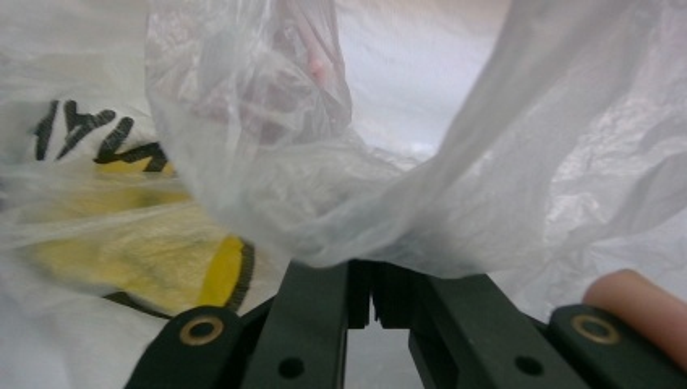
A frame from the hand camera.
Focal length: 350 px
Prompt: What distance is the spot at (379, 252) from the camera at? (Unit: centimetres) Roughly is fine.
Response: about 8 cm

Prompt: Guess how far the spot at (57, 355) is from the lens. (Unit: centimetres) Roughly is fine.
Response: about 15 cm

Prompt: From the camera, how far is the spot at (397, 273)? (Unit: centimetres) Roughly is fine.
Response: about 8 cm

